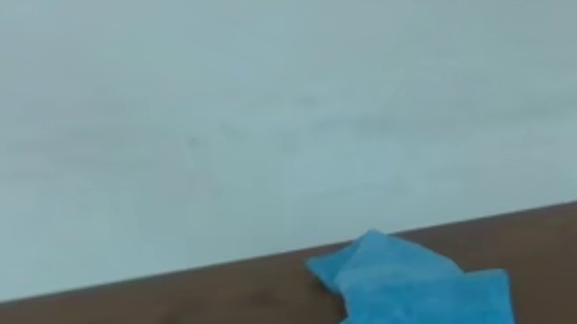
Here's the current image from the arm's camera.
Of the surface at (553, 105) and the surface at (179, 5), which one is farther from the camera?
the surface at (553, 105)

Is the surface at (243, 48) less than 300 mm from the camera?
no

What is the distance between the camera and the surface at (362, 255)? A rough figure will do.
702 mm

